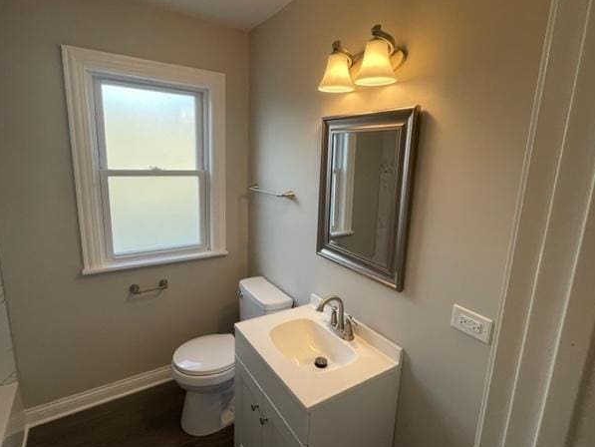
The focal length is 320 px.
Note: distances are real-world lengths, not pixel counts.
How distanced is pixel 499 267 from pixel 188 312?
2056 mm

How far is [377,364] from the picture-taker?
1.36m

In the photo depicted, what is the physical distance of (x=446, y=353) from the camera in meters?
1.19

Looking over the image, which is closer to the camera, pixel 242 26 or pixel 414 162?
pixel 414 162

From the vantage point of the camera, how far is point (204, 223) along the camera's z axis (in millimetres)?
2406

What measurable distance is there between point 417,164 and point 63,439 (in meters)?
2.43

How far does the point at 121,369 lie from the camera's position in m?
2.20

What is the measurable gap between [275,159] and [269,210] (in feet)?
1.19

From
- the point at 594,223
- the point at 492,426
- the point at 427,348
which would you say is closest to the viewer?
the point at 594,223

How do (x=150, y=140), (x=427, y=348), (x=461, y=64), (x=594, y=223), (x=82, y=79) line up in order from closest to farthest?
1. (x=594, y=223)
2. (x=461, y=64)
3. (x=427, y=348)
4. (x=82, y=79)
5. (x=150, y=140)

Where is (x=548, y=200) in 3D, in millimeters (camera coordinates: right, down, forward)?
(305, -29, 386)

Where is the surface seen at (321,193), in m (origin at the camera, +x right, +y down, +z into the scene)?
(0.13, -0.16, 1.69)

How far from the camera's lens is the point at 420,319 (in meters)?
1.28

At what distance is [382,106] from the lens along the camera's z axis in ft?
4.38

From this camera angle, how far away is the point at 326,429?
3.89ft

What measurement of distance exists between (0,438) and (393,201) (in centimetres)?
211

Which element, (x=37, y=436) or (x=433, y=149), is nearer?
(x=433, y=149)

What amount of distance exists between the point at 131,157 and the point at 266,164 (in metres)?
0.88

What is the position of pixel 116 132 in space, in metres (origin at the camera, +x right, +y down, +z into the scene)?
(-1.13, -0.57, 1.99)

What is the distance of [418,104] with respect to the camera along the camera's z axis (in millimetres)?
1191

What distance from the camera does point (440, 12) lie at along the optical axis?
1083 mm

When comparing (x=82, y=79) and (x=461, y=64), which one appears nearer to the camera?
(x=461, y=64)

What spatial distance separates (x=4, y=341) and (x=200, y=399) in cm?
114
